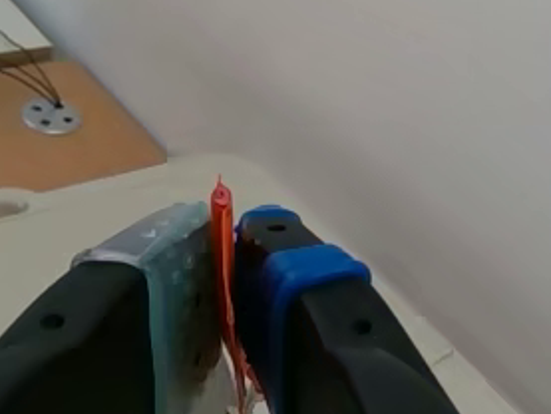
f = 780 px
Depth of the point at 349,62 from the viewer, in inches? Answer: 30.8 inches
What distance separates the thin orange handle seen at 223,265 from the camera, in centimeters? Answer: 12.2 centimeters
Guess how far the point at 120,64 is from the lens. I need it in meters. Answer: 1.083 meters
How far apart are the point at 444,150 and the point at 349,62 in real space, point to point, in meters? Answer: 0.137 meters
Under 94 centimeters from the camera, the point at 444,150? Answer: Yes
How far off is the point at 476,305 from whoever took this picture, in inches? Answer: 29.3 inches
